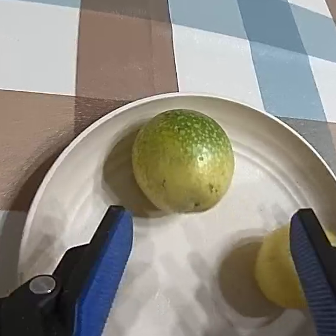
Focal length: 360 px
### What distance separates the green speckled fruit at x=183, y=159 from the camera? (Unit: centimetres) Digits only.
15.1

### The green speckled fruit at x=183, y=159 width? (Unit: centimetres) Digits only.
4.7

### From this vantage point, how far off is the yellow-green fruit at x=276, y=273? (Unit: centimetres) Digits only.
16.4

